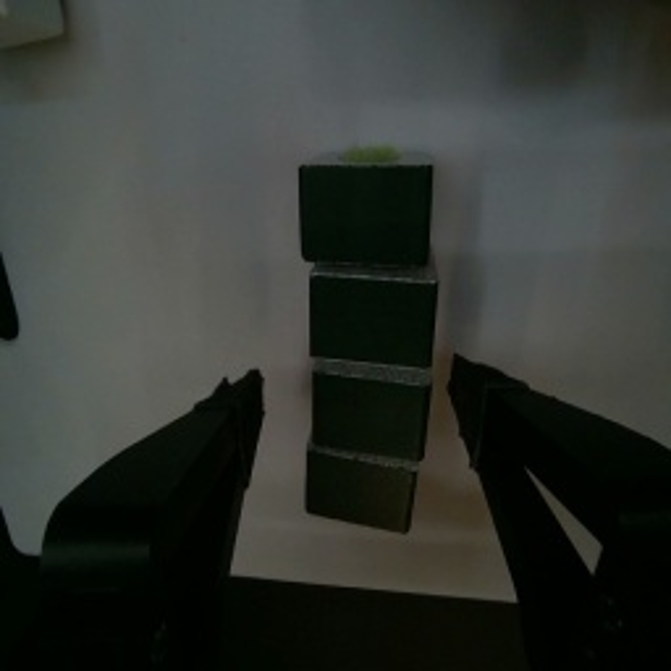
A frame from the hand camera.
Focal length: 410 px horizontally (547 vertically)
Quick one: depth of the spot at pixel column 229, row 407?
11.2 cm.

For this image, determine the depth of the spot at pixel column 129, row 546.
7.0 cm.

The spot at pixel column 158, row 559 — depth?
7.2 cm.

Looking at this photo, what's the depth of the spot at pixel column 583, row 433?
9.0 cm.

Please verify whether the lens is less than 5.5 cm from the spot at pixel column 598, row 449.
No.

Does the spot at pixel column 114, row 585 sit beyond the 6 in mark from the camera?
No.

